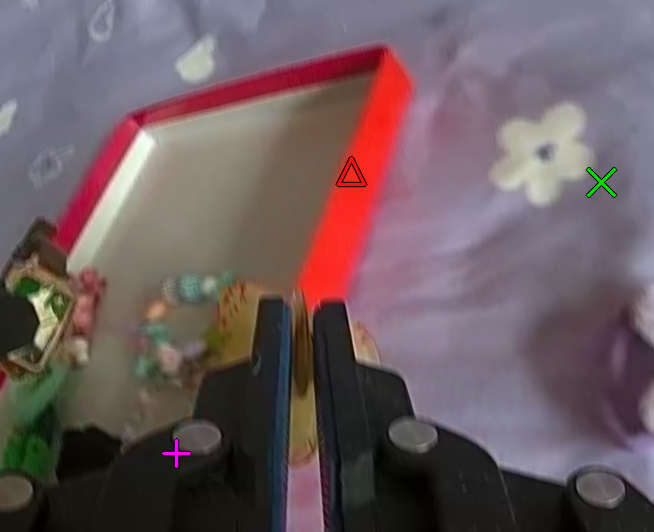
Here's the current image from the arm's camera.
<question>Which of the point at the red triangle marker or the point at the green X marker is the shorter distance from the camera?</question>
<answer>The point at the green X marker.</answer>
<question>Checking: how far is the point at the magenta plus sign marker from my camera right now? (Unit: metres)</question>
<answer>0.080 m.</answer>
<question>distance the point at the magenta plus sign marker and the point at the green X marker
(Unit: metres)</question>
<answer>0.180 m.</answer>
